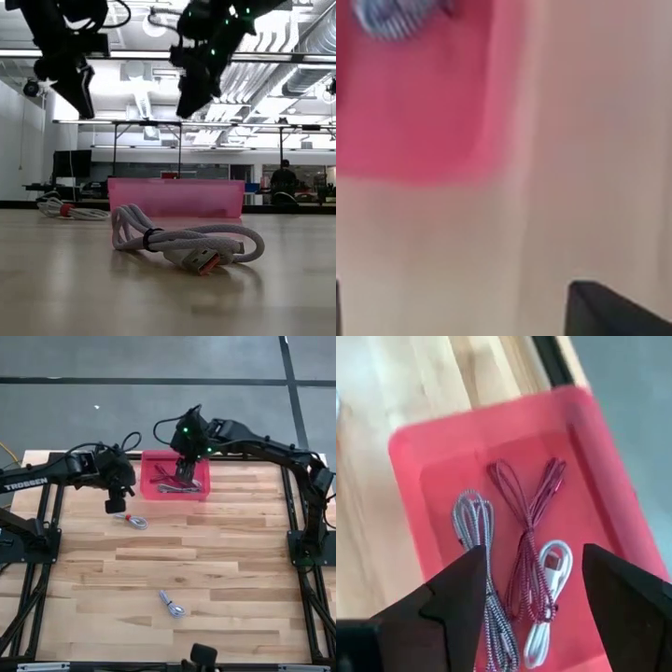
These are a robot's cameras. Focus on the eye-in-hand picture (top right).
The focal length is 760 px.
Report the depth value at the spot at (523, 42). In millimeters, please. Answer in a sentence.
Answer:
The spot at (523, 42) sits 283 mm from the camera.
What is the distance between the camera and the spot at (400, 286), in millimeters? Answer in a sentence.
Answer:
The estimated depth of the spot at (400, 286) from the camera is 281 mm.
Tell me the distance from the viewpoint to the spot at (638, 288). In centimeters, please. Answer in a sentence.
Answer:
The camera sees the spot at (638, 288) at a depth of 26.6 cm.
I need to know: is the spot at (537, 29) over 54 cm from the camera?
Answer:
no
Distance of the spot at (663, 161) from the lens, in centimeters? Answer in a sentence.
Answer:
The z-distance from the camera to the spot at (663, 161) is 27.0 cm.
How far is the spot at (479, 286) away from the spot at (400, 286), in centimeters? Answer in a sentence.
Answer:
The segment joining the spot at (479, 286) and the spot at (400, 286) has a length of 3.0 cm.
